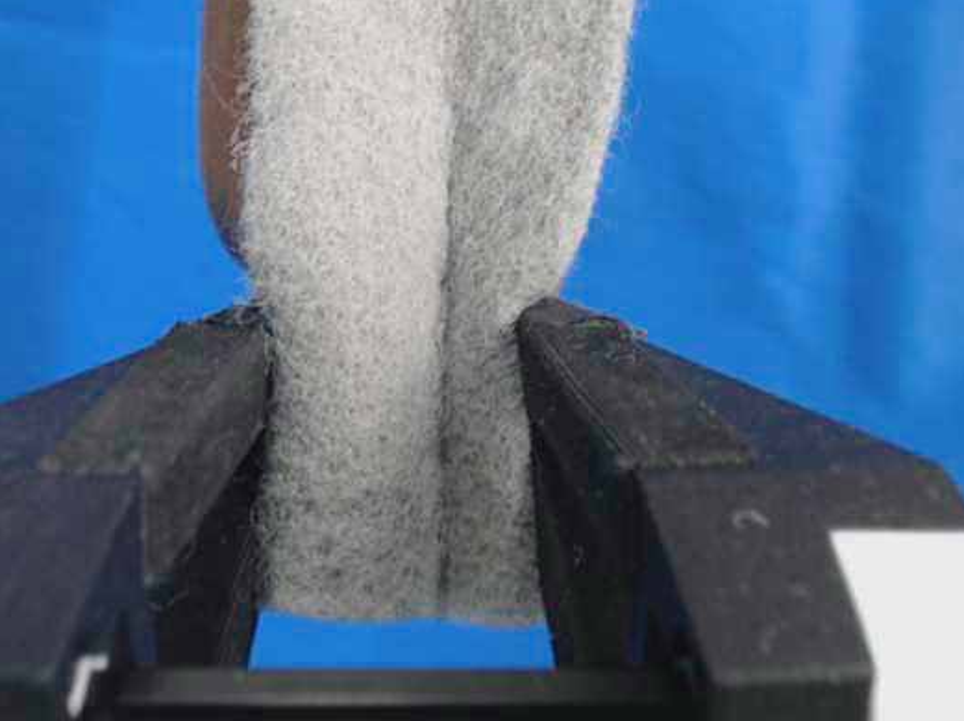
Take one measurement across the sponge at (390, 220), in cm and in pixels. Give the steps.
Actual span ≈ 3.9 cm
Opposite edges: (241, 210), (581, 234)
Span in pixels = √((581 − 241)² + (234 − 210)²) = 341 px
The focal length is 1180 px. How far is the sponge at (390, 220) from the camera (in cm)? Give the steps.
Distance from the camera = focal length × actual span ÷ span in pixels = 1180 × 3.9 ÷ 341 = 13.5 cm
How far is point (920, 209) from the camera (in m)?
0.283
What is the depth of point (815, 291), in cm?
27.9
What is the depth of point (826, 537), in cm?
8.4
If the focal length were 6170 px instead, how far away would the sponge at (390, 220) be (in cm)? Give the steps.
Distance from the camera = focal length × actual span ÷ span in pixels = 6170 × 3.9 ÷ 341 = 70.6 cm
